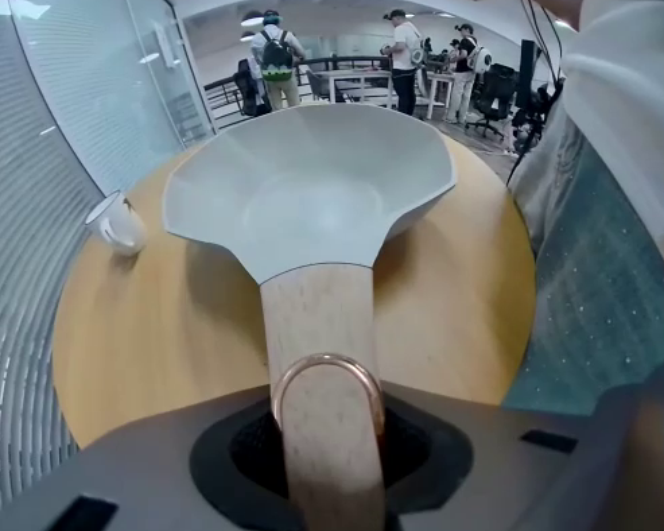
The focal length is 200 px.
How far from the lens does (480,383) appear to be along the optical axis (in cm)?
12.8

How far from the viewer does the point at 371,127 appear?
21.4 cm

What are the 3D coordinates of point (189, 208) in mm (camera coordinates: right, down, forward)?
(-135, -56, 167)

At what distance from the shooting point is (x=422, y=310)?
0.563ft

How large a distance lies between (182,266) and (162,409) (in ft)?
0.571

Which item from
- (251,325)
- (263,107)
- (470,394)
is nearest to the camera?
(470,394)

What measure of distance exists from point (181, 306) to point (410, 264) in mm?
256

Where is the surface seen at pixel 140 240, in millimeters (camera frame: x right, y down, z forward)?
(-321, -47, 265)

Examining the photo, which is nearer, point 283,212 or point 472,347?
point 472,347

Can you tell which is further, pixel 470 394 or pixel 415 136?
pixel 415 136

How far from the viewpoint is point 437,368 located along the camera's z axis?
5.51 inches

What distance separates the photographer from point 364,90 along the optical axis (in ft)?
10.072

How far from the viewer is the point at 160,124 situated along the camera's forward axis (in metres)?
0.936

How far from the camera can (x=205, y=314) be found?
7.31 inches

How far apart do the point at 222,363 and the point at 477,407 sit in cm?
21.8

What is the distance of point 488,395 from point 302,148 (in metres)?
0.325

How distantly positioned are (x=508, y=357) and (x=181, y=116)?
7.666 feet

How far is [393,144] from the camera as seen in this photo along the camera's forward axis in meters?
0.207

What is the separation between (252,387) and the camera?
14.1 centimetres

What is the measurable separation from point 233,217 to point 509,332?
11.96 inches

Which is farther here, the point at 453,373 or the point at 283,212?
the point at 283,212

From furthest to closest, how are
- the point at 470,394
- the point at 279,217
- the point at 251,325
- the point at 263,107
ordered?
1. the point at 263,107
2. the point at 279,217
3. the point at 251,325
4. the point at 470,394

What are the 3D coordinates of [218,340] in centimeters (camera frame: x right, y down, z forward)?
(-10.6, 7.0, 16.8)
